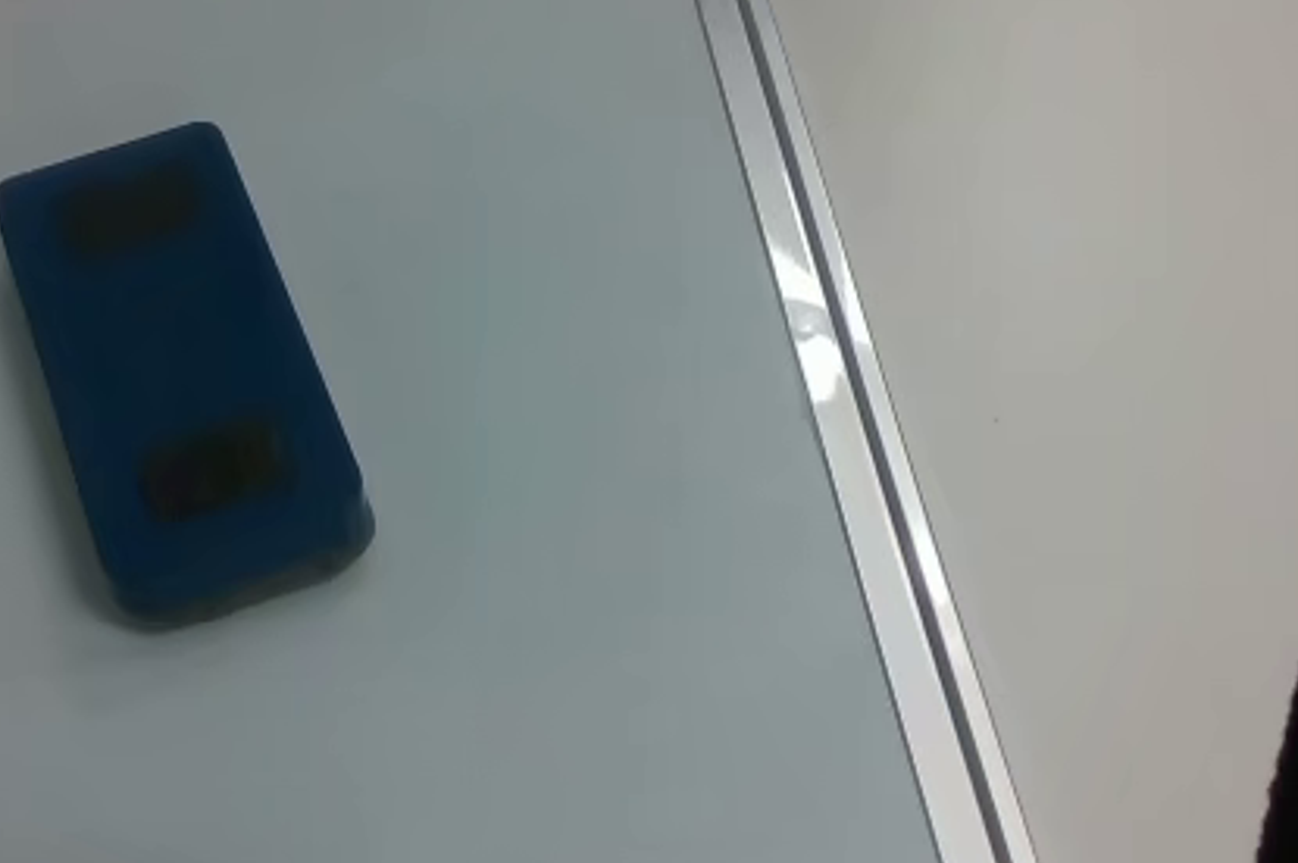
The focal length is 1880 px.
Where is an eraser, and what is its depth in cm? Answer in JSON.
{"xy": [173, 373], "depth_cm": 39.8}
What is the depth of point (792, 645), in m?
0.382
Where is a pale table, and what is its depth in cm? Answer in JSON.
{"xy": [1118, 92], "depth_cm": 46.6}
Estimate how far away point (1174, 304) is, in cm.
42.6
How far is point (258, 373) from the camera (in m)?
0.397
